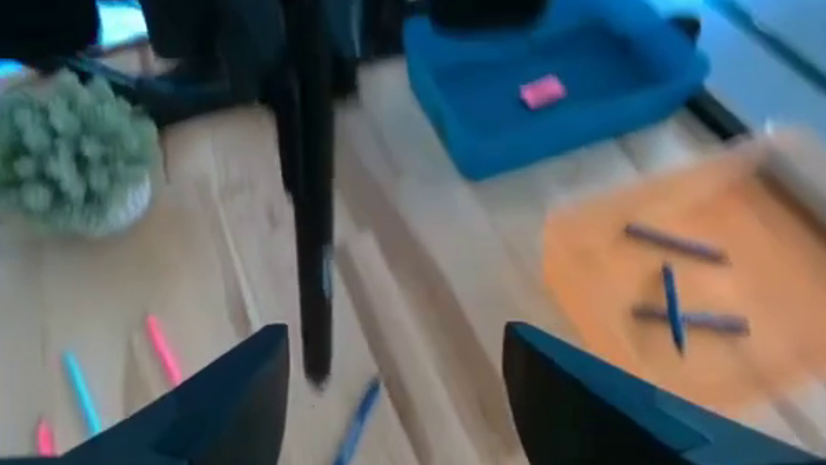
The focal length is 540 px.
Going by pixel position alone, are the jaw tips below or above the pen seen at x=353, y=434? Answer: above
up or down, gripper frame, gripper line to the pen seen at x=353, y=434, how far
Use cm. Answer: down 22.3
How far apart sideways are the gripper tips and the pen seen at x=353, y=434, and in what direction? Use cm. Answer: left 1.0
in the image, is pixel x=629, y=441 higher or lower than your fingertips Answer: lower
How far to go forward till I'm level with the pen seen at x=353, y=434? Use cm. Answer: 24.8
